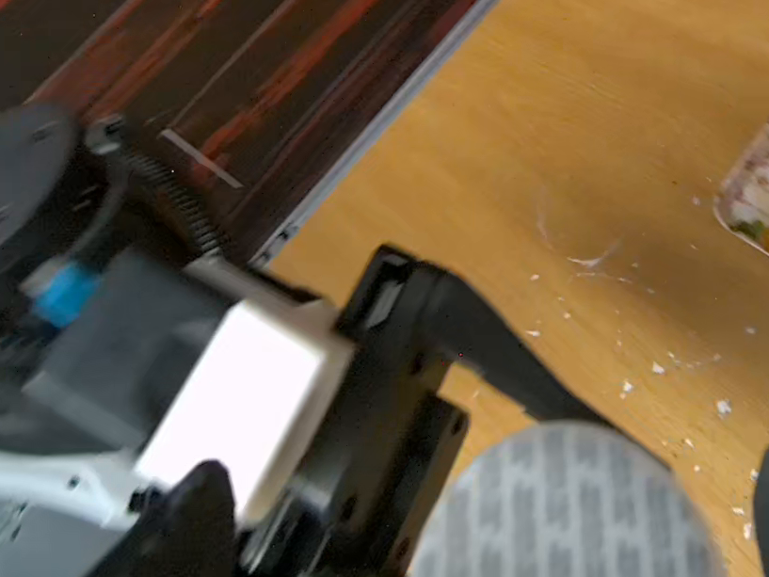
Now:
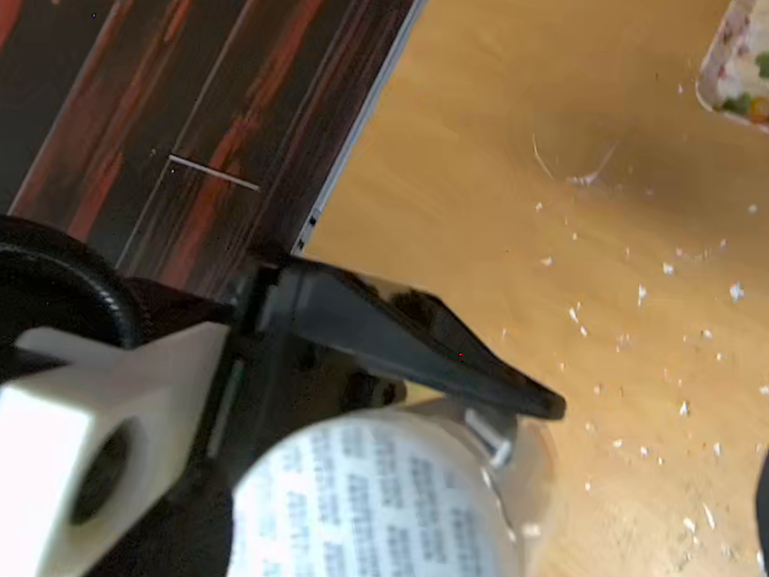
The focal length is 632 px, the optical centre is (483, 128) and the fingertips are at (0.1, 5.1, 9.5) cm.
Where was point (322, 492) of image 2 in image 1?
[552, 492]
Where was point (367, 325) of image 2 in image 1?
[489, 338]
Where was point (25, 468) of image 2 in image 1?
[248, 389]
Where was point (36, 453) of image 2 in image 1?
[258, 378]
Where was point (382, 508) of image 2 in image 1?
[613, 525]
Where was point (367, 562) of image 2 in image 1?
[593, 572]
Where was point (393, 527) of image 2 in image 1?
[624, 545]
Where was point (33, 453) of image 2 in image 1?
[255, 377]
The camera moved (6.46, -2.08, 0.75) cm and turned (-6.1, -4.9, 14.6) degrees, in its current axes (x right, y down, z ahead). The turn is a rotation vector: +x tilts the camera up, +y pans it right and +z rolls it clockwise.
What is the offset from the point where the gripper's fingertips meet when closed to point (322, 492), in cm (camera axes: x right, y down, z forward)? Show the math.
Match in image 1: (552, 492)
Lens distortion: small
Without the rotation = (552, 492) rotated by (6.1, 4.9, -14.6) degrees = (681, 379)
Shift in x = 681 - 322 = 359 px
Pixels from centre = 681 - 483 = 198 px
Depth = (focal length * move right - pixels from centre * move ahead) / shift = (632 * 6.46 - 198 * 0.75) / 359 = (4082.72 - 148.5) / 359 = 3934.22 / 359 = 11.0 cm
Right of the camera: about -2.8 cm
Down from the camera: about 6.0 cm
From the fingertips = (right, down, depth) - fingertips = (-2.8, 6.0, 11.0) - (0.1, 5.1, 9.5) = (-2.9, 0.9, 1.5) cm
Between the fingers? maybe
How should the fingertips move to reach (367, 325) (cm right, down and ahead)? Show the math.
Match in image 1: (489, 338)
Lens distortion: small
Without the rotation = (489, 338) rotated by (6.1, 4.9, -14.6) degrees = (585, 253)
Shift in x = 585 - 367 = 218 px
Pixels from centre = 585 - 483 = 102 px
Depth = (focal length * move right - pixels from centre * move ahead) / shift = (632 * 6.46 - 102 * 0.75) / 218 = (4082.72 - 76.5) / 218 = 4006.22 / 218 = 18.4 cm
Right of the camera: about -3.4 cm
Down from the camera: about 5.3 cm
From the fingertips = (right, down, depth) - fingertips = (-3.4, 5.3, 18.4) - (0.1, 5.1, 9.5) = (-3.5, 0.2, 8.9) cm
Between the fingers? no
